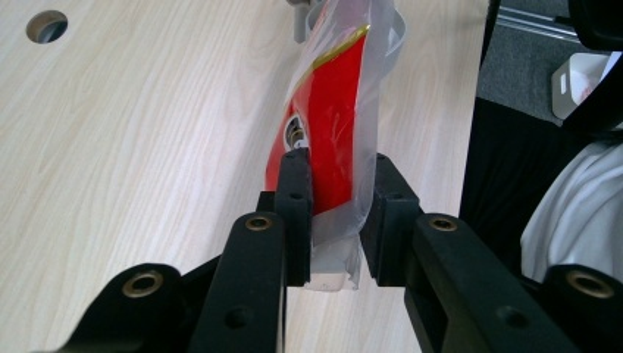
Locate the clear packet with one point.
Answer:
(334,125)

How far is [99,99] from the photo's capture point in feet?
1.164

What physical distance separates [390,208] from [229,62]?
0.339 meters

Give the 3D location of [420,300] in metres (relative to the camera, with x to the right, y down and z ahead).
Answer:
(0.027, 0.030, 0.076)

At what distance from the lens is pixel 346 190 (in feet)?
0.304

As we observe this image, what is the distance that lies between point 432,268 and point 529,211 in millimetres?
399

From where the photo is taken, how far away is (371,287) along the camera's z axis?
297 mm

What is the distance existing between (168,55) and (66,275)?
25.6 cm

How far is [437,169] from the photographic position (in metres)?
0.332

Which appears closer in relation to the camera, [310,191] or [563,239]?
[310,191]

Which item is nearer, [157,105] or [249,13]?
[157,105]

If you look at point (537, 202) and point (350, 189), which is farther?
point (537, 202)

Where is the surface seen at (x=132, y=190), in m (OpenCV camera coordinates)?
(-0.181, 0.015, 0.324)

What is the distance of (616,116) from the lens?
43.5 cm

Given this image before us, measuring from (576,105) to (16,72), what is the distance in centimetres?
128.5

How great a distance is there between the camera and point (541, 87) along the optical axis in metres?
1.057

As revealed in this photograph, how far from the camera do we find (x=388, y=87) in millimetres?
360

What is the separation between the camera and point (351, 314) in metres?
0.290
